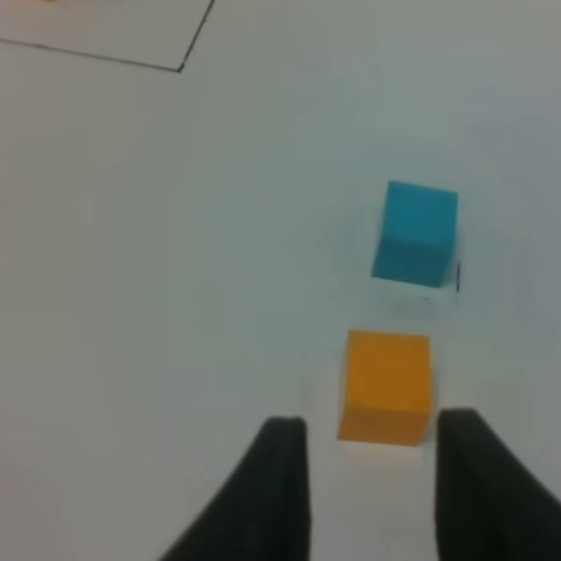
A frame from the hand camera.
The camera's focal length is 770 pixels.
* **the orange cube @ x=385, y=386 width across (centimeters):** 4.0
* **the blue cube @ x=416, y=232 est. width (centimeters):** 4.1
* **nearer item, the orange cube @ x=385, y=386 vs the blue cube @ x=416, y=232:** orange cube
